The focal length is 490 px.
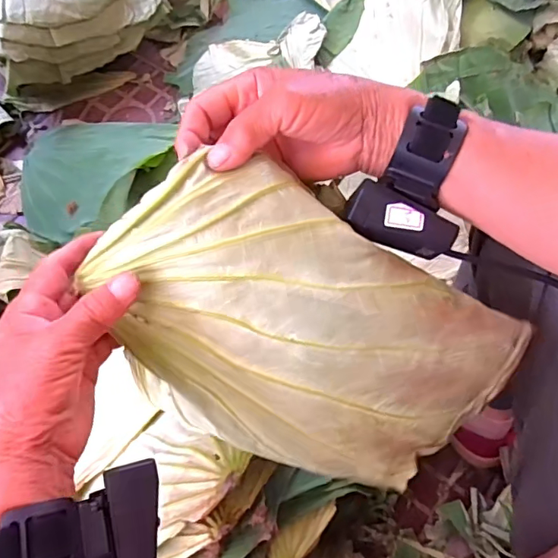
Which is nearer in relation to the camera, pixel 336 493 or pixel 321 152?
pixel 321 152

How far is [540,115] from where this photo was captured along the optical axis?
78.4cm

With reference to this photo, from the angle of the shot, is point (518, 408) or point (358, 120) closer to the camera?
point (358, 120)

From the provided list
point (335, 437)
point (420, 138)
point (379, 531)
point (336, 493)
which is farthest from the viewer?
point (379, 531)

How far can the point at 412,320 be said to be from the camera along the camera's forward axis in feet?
1.003

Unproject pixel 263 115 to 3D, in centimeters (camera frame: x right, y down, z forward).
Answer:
(-0.9, -9.3, 27.6)

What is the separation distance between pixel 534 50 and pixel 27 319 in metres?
0.886

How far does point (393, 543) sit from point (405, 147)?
0.565 m

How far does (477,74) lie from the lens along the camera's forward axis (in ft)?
2.493

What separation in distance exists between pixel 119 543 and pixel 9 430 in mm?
83

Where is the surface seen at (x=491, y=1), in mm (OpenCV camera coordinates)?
(350, -458, 786)

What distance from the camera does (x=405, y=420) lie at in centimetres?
33.3

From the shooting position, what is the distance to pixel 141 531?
276 mm

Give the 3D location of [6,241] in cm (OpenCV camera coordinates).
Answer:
(-42.1, -5.8, 75.8)

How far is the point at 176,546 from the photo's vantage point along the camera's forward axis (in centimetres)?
41.4

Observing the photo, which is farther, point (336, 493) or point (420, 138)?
point (336, 493)

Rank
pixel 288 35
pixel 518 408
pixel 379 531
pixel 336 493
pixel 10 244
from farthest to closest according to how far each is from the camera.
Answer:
pixel 288 35 → pixel 10 244 → pixel 379 531 → pixel 336 493 → pixel 518 408

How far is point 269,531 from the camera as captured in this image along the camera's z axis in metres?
0.455

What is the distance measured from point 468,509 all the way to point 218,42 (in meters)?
0.880

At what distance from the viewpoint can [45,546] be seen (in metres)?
0.236

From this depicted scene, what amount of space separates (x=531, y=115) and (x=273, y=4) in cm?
52.3

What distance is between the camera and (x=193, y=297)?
0.294 meters

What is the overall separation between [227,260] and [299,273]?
0.140 ft
